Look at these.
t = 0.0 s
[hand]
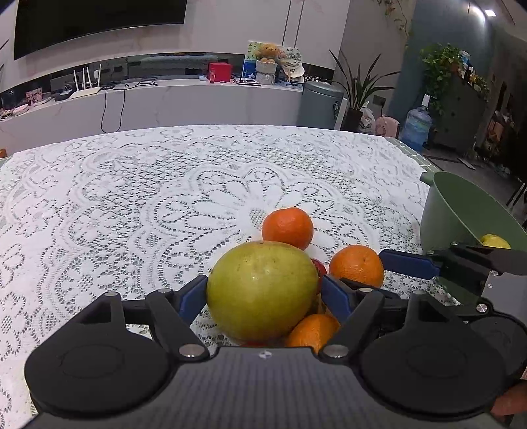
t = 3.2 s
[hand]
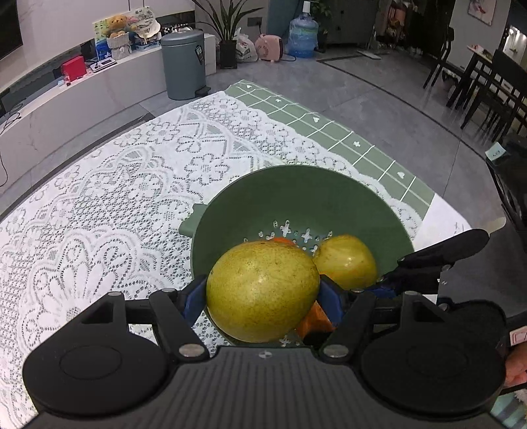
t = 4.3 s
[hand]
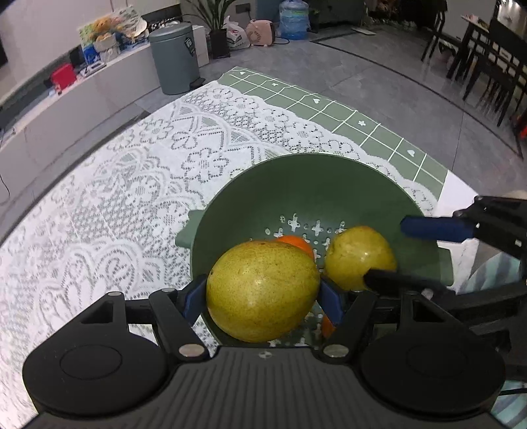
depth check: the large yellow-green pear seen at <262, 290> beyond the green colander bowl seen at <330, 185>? no
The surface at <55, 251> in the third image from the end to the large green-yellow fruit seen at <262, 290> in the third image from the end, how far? approximately 21.0 centimeters
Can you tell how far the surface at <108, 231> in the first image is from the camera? approximately 20.9 centimeters
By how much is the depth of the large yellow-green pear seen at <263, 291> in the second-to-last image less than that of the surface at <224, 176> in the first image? 19.1 centimeters
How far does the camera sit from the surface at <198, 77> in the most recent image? approximately 127.6 centimeters
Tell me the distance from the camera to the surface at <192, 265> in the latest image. approximately 16.7 centimeters
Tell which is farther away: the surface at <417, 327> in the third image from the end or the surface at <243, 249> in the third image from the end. the surface at <243, 249> in the third image from the end
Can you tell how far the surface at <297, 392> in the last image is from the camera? approximately 4.4 centimeters
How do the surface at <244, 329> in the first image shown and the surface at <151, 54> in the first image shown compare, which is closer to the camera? the surface at <244, 329> in the first image shown
